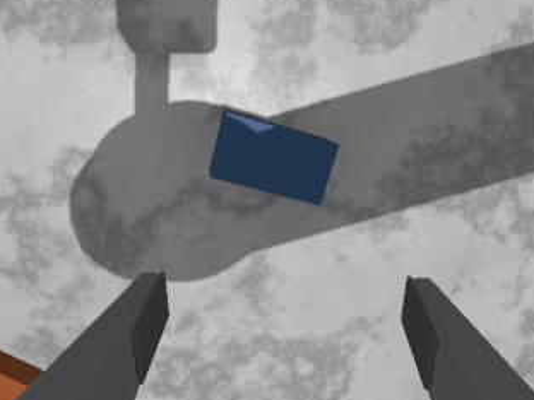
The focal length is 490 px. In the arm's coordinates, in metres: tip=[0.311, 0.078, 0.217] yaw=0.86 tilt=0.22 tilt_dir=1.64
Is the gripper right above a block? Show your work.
Block: at (272, 158)
Where the gripper would land: (246, 187)
Error right in the image ≈ 0.010 m
Error up in the image ≈ 0.022 m
Image right, in the arm's axes = (cos(yaw), sin(yaw)) = (cos(0.86), sin(0.86)) = (0.652, 0.758)
Image up, in the arm's axes = (-sin(yaw), cos(yaw)) = (-0.758, 0.652)
Move = error right × image right + error up × image up = 0.010 × (0.652, 0.758) + 0.022 × (-0.758, 0.652) = (-0.010, 0.022) m
New position = tip + move = (0.311, 0.078) + (-0.010, 0.022) = (0.301, 0.100) m
Distance to move = √((-0.010)² + 0.022²) = 0.024 m
Lined up (within 0.02 m)? 0.024 ≥ 0.02, so no
